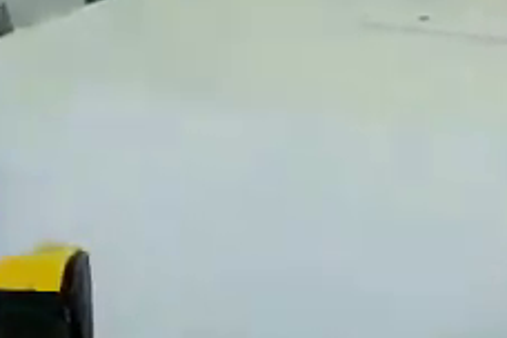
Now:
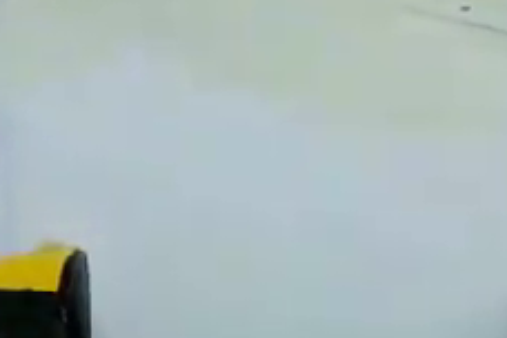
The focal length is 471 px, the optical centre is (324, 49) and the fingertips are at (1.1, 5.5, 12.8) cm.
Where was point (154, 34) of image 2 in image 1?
[138, 72]
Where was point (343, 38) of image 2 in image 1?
[316, 58]
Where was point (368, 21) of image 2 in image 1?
[336, 39]
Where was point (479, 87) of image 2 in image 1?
[448, 89]
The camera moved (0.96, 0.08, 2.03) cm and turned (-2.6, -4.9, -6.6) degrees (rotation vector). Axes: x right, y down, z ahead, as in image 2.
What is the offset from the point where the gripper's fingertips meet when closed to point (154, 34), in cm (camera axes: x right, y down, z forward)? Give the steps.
Same point in image 1: (138, 72)
Lens distortion: too large to triangulate
Estimated depth: about 34.4 cm
Right of the camera: about -13.0 cm
Down from the camera: about -1.2 cm
Offset = (right, down, depth) - fingertips = (-13.0, -1.2, 34.4) - (1.1, 5.5, 12.8) = (-14.1, -6.7, 21.6) cm
If I closed now, would that point be between the fingertips? no
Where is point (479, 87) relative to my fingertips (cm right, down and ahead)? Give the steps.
Same point in image 1: (448, 89)
Lens distortion: small
Corrected for the turn = (448, 89) rotated by (2.6, 4.9, 6.6) degrees = (487, 85)
Shift in x = 487 - 479 = 8 px, too small to triangulate
Estimated depth: about 25.0 cm
Right of the camera: about 8.6 cm
Down from the camera: about 2.1 cm
Offset = (right, down, depth) - fingertips = (8.6, 2.1, 25.0) - (1.1, 5.5, 12.8) = (7.5, -3.4, 12.2) cm
If I closed now, would that point be between the fingertips? no
